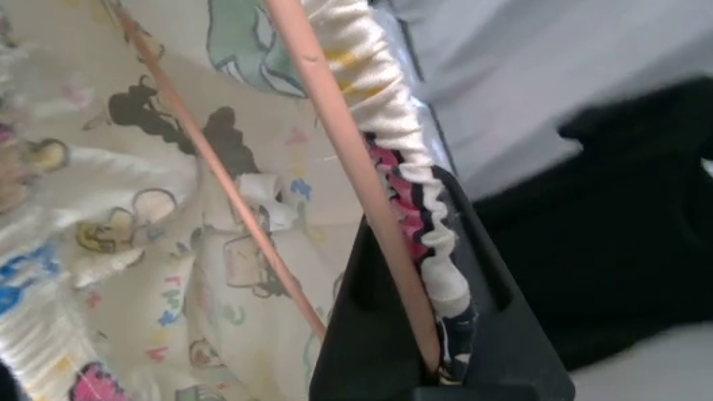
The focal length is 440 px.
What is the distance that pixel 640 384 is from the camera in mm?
1143

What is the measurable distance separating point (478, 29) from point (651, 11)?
52.3cm

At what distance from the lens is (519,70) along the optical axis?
140.1cm

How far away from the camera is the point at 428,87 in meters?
1.641

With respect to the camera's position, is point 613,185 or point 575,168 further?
point 575,168

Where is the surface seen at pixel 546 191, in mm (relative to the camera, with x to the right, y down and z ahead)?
(303, -15, 682)

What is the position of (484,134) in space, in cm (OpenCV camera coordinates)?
(46.3, -23.9, 155.3)

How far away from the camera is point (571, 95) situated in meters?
1.256

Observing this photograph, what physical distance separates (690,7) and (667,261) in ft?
2.892

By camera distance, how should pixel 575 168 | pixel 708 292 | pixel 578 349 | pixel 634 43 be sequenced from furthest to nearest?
pixel 634 43 → pixel 575 168 → pixel 578 349 → pixel 708 292

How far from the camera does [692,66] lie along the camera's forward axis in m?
0.975

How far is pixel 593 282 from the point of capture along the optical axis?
47.3 centimetres

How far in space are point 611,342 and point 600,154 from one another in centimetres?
31.1

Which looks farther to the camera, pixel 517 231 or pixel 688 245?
pixel 517 231

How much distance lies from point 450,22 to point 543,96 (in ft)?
1.631

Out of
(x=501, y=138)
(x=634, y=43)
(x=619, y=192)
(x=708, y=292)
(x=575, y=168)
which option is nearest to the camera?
(x=708, y=292)

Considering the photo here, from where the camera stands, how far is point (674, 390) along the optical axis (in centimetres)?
107.0

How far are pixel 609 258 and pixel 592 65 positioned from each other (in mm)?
926

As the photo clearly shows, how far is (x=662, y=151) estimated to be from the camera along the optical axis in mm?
516

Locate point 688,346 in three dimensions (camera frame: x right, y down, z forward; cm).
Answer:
(81.7, 35.9, 103.6)

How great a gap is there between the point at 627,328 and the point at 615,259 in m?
0.079

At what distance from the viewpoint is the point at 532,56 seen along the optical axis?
1.347 m

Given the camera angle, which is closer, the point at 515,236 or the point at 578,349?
the point at 578,349
